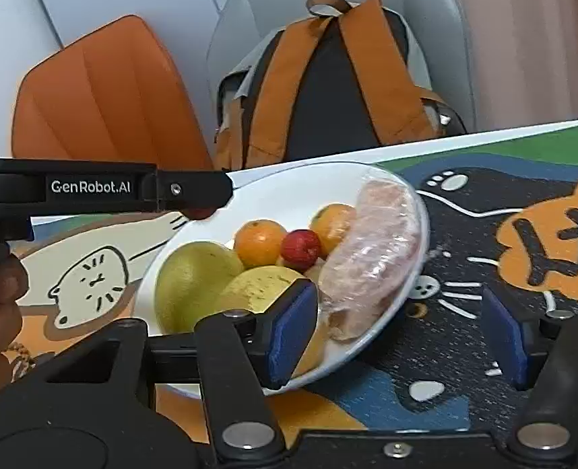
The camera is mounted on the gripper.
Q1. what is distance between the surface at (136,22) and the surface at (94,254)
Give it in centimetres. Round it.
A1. ~73 centimeters

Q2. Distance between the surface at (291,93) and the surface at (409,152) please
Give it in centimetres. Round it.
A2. ~33 centimeters

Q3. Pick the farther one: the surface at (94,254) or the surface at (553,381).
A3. The surface at (94,254)

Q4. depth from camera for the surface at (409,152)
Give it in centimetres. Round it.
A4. ~42 centimeters

